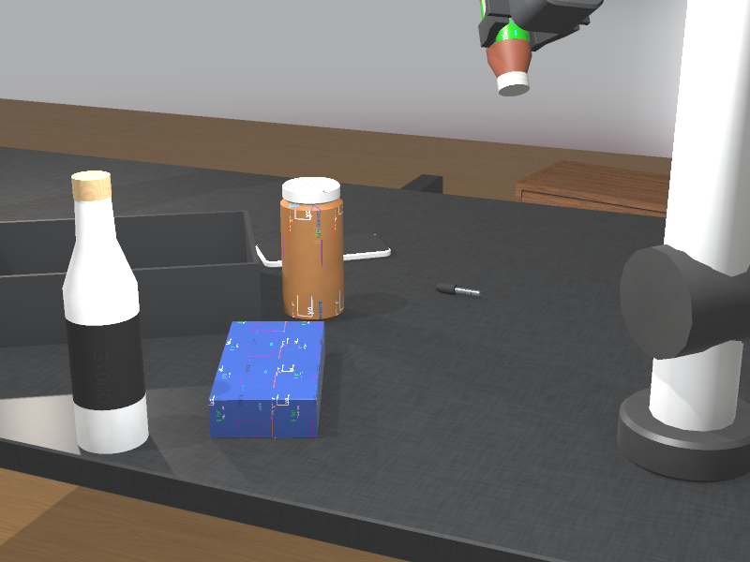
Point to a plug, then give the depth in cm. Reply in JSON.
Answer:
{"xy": [456, 289], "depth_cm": 134.7}

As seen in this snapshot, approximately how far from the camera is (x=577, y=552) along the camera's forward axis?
2.798 feet

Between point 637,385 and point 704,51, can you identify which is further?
point 637,385

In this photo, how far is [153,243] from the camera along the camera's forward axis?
1.400 meters

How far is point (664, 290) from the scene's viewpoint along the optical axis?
3.013 ft

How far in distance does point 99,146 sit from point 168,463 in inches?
194.45

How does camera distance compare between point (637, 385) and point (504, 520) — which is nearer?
point (504, 520)

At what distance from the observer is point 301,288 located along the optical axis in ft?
4.122

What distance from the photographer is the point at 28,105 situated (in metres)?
6.670

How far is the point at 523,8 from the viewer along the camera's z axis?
3.489ft

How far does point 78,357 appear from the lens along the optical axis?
97.1 cm

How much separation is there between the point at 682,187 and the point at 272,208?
87.1 centimetres

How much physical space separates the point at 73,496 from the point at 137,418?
5.548 feet

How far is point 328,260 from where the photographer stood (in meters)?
1.250

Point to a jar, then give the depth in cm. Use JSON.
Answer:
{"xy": [312, 248], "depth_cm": 123.9}

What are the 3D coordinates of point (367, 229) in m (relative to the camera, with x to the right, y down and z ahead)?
(-0.009, -0.068, 1.589)

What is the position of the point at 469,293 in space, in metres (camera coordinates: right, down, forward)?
(0.106, 0.014, 1.341)

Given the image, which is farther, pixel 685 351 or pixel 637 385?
pixel 637 385

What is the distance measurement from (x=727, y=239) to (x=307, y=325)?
0.431m
